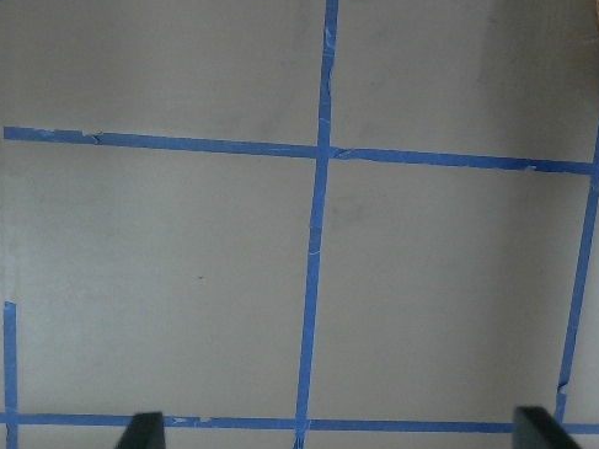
Query: Looking at this photo, is pixel (x=504, y=119) or pixel (x=121, y=445) farther from where the picture was taken?
Result: pixel (x=504, y=119)
Query: How far off is pixel (x=241, y=185) from whoever took this picture?
Result: 18.2 inches
Query: How far away from the viewer does pixel (x=582, y=385) sit?
Result: 20.7 inches
Query: Distance from camera to pixel (x=89, y=188): does it exceed 30 inches?
Result: no
Query: Tell me the distance from the viewpoint to pixel (x=477, y=370).
Result: 20.2 inches
Query: Find the distance between pixel (x=62, y=186) and the camera.
Result: 17.7 inches
Query: Roughly how far is pixel (x=241, y=185) from pixel (x=89, y=188) in the actual scene?
Result: 4.7 inches
